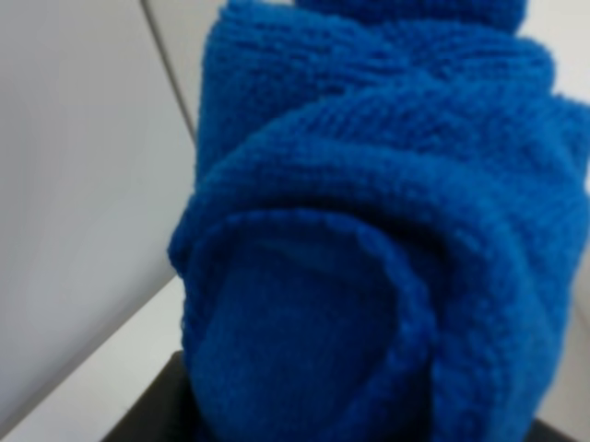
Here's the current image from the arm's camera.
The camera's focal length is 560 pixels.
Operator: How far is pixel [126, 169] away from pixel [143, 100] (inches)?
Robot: around 2.1 inches
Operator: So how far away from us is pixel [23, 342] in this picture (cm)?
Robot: around 34.2 centimeters
